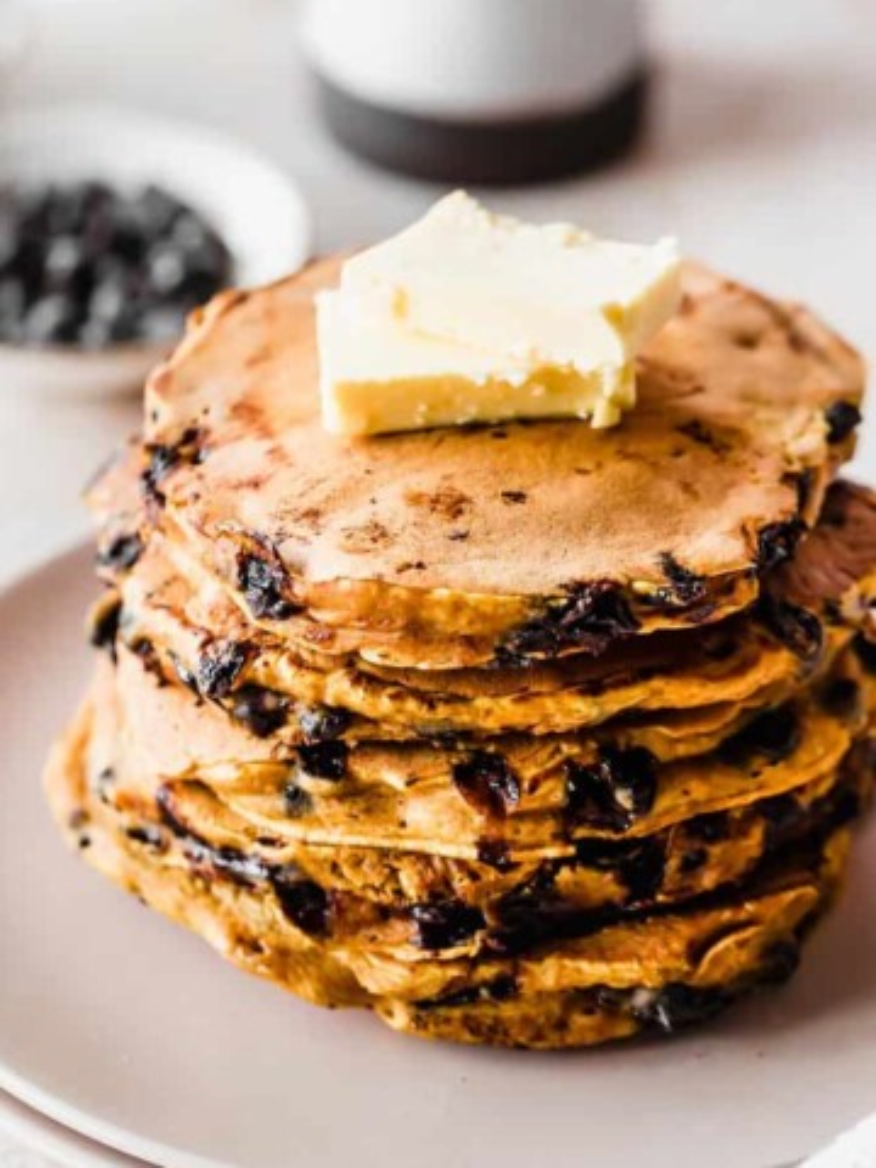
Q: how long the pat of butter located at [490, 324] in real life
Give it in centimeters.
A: 5.2
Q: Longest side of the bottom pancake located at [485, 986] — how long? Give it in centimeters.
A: 10.4
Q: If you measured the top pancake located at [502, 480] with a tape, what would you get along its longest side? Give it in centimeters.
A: 9.9
